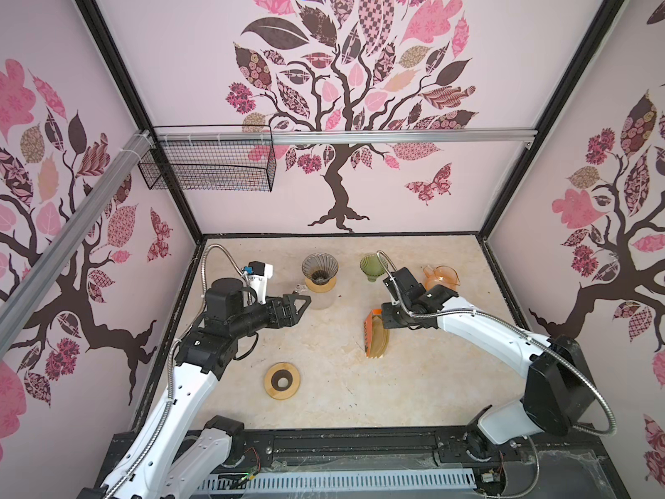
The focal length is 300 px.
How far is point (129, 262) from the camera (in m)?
0.840
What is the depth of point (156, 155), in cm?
94.0
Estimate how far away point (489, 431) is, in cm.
63.0
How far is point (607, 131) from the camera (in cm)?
73.3
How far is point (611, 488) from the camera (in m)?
0.709
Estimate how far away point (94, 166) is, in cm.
72.2
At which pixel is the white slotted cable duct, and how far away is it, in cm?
(457, 477), 72.2 cm
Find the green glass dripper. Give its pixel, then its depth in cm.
(374, 265), 106.8 cm
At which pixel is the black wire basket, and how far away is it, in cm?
(180, 157), 95.9 cm
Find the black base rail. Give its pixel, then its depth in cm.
(306, 450), 76.2 cm
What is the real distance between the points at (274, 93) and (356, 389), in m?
0.868
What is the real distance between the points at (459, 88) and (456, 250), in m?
0.575
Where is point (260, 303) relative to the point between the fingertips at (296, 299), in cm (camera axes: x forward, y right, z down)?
-8.4, -6.7, -0.2
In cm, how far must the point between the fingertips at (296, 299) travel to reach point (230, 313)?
20.3
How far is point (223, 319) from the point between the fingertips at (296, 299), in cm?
21.9
